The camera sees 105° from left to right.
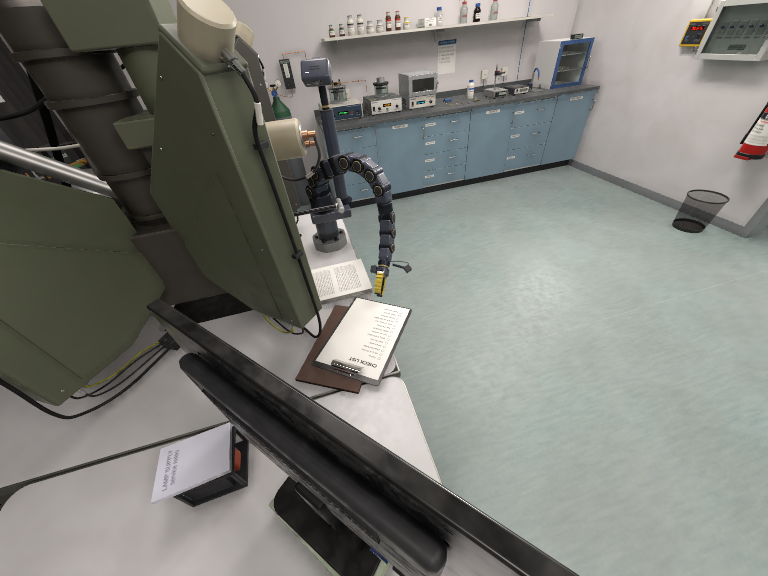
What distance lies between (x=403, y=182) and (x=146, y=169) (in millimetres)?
2814

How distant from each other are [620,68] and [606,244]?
2019 mm

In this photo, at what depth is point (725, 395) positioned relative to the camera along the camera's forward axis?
1.47 metres

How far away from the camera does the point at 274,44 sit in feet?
9.16

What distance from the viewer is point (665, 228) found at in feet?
8.55

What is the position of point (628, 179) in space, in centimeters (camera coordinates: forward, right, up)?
(318.9, 266.3, 118.2)

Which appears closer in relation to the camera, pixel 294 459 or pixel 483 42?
pixel 294 459

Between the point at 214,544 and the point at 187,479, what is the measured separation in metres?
0.14

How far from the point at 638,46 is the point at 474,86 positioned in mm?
1528

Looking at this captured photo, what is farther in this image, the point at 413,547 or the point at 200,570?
the point at 200,570

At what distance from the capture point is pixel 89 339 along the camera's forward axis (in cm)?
77.3

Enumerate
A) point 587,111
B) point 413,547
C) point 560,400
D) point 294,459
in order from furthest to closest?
point 587,111, point 560,400, point 294,459, point 413,547

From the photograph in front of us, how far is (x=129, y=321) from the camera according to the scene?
864mm

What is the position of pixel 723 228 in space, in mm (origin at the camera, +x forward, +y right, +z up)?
(2523, 2925, 513)

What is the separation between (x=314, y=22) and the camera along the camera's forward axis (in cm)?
277.4

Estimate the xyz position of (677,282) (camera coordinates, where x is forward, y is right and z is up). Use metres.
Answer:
(2.093, 2.098, 0.039)

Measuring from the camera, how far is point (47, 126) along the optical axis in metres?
1.06

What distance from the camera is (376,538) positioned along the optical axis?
28.5 cm

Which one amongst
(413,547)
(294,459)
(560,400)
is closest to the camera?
(413,547)

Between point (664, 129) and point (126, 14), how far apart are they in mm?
3961

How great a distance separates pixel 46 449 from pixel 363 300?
3.157 feet

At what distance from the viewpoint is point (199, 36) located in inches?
17.23
